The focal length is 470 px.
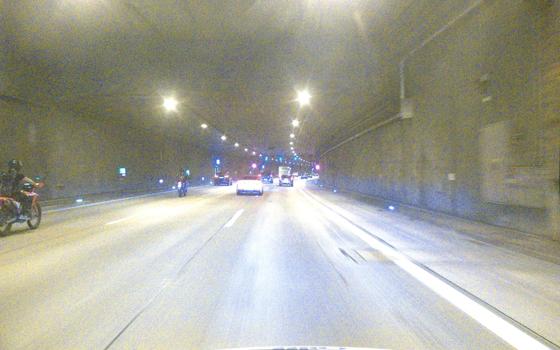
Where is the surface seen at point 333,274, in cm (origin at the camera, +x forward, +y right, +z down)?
(722, 75, 149)

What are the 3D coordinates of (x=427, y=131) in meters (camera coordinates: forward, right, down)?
(18.45, 5.60, -1.53)

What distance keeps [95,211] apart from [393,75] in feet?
45.2

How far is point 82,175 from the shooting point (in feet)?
80.9

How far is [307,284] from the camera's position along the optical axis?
653 centimetres

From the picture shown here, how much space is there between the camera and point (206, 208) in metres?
20.6

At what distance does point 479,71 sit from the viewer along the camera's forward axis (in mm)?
13674

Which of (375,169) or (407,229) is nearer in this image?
(407,229)

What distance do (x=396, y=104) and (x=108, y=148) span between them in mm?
17321

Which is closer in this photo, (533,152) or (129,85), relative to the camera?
(533,152)

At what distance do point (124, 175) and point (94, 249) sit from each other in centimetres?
2273

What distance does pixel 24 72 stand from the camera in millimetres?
19186

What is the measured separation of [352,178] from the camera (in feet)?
123

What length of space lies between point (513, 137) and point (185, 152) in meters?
42.4

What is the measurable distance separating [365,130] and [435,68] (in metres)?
12.2

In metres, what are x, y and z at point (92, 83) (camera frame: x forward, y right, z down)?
(21.28, -8.69, -3.83)

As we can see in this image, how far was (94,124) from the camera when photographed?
26316 mm

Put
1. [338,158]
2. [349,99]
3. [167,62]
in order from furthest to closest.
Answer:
[338,158]
[349,99]
[167,62]

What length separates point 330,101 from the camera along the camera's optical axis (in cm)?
2482

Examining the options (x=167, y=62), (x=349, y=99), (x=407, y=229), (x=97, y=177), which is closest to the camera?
(x=407, y=229)

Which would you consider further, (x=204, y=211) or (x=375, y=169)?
(x=375, y=169)

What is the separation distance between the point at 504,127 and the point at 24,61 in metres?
18.0

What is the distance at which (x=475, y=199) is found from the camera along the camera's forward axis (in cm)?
1407
